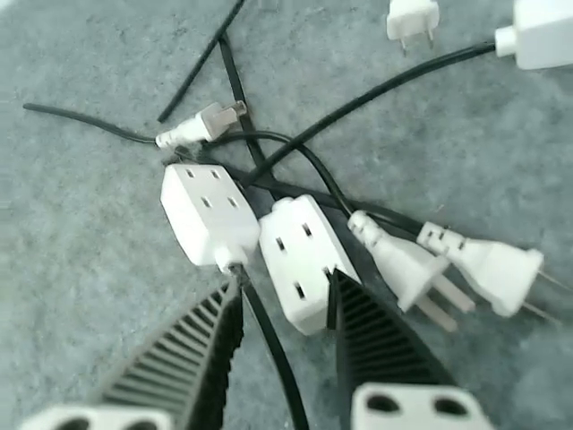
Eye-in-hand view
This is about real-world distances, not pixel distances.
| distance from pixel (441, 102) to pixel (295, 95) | 2.8 in |
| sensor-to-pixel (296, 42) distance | 8.8 in |
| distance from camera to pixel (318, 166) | 7.1 in |
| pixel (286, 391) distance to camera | 6.0 in |
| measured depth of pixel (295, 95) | 8.3 in |
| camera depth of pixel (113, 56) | 10.7 in |
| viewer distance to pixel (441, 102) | 7.2 in |
